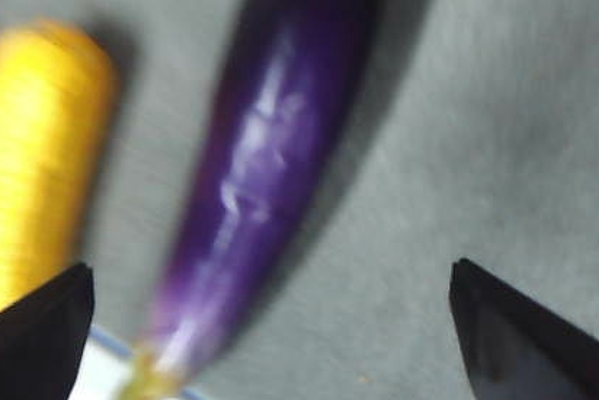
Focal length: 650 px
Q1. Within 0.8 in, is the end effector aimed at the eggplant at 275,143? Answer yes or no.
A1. Yes.

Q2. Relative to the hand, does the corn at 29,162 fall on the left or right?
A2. left

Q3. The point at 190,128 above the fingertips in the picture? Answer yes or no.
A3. Yes.

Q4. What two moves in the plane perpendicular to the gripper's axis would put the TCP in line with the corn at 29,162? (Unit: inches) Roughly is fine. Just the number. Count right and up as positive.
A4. [-3, -1]

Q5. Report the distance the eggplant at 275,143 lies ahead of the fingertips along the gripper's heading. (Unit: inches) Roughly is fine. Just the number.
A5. 3

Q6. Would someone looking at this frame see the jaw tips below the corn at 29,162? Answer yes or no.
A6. Yes.

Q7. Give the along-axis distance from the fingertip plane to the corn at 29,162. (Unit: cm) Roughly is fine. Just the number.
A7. 11

